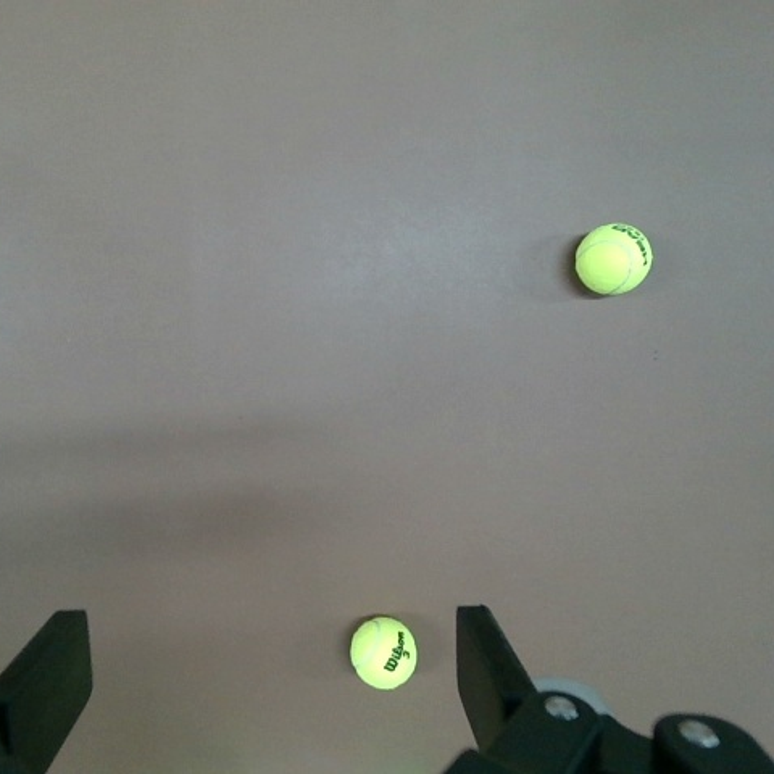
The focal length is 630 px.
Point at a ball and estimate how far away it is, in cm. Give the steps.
Location: (384, 657)
Opposite edges: (350, 653), (416, 653)
Apparent size = 416 - 350 = 66 px
Real size ≈ 6.6 cm
Depth = focal length × real size / apparent size = 630 × 6.6 / 66 = 63.0 cm
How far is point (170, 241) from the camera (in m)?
0.630
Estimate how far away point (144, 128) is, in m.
0.617
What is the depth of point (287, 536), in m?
0.665
